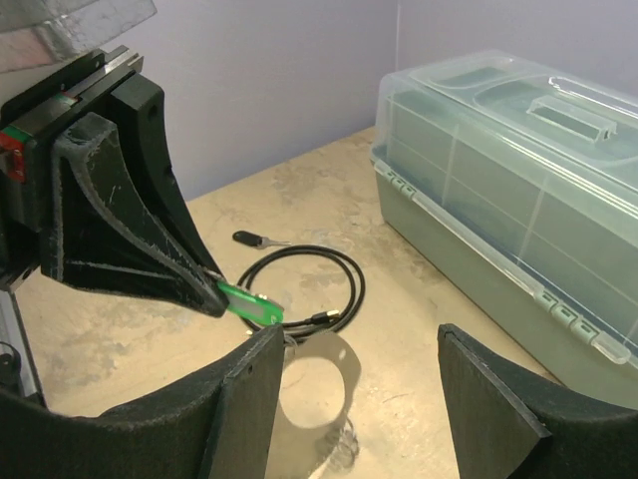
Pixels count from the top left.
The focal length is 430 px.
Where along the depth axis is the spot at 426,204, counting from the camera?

About 47.8 cm.

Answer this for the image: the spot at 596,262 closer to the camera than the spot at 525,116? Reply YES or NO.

YES

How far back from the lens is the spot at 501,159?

It's roughly 37.6 cm from the lens.

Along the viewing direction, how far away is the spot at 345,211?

66.3 cm.

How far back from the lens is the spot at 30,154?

I'd estimate 15.0 cm.

